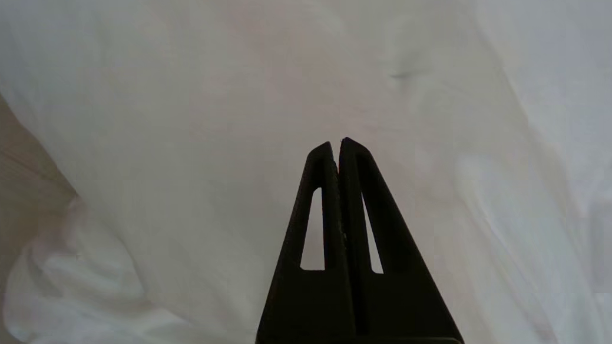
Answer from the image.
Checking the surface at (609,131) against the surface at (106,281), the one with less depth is the surface at (106,281).
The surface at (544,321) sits 26 centimeters from the camera.
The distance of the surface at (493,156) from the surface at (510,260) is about 7 centimeters.
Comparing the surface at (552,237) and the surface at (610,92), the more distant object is the surface at (610,92).
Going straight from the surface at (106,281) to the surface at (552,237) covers 32 centimeters.
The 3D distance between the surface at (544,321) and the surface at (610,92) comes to 34 centimeters.
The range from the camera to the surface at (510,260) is 25 centimeters.
